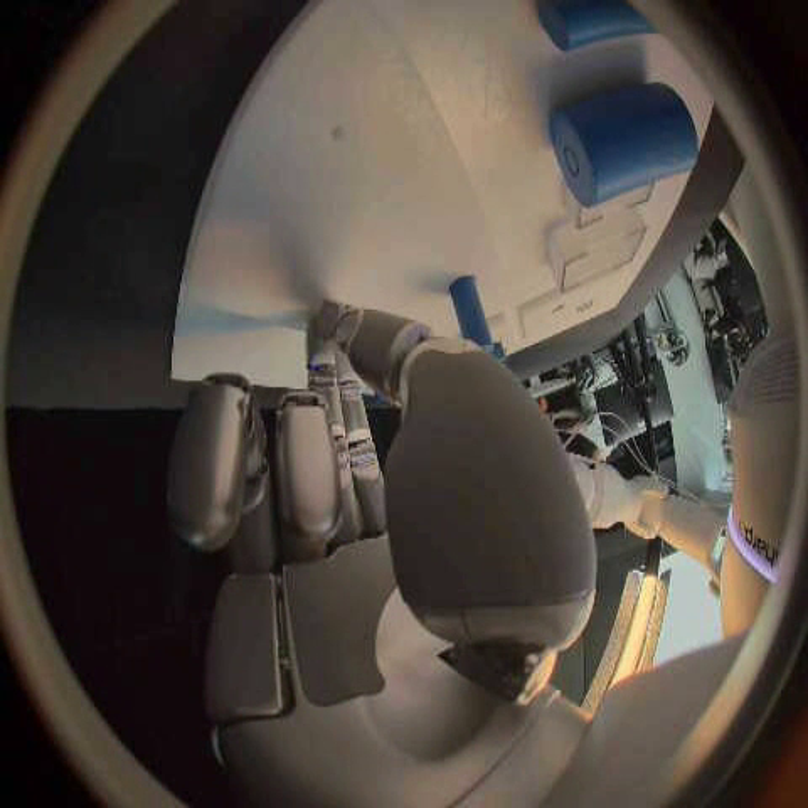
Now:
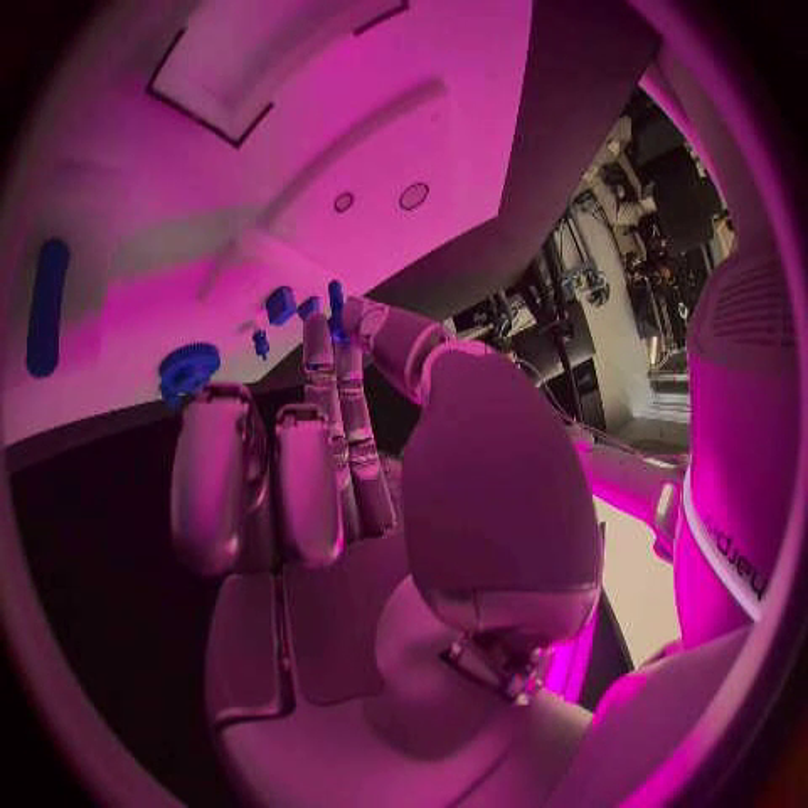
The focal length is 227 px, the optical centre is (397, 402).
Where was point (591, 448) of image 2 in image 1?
[664, 498]
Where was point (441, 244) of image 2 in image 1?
[577, 324]
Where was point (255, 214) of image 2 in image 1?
[519, 303]
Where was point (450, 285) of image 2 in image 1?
[566, 348]
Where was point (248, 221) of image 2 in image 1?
[514, 305]
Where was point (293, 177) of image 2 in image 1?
[546, 292]
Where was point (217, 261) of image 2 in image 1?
[486, 319]
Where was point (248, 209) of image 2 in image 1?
[519, 300]
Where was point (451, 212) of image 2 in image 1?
[592, 309]
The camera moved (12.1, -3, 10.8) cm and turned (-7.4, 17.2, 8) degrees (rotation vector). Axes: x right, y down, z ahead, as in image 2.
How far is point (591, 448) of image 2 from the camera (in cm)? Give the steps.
Match in image 1: (664, 498)
Lens distortion: too large to triangulate
Estimated depth ≈ 37.3 cm
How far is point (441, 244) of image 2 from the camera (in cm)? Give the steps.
Match in image 1: (577, 324)
Lens distortion: too large to triangulate
Estimated depth ≈ 22.8 cm
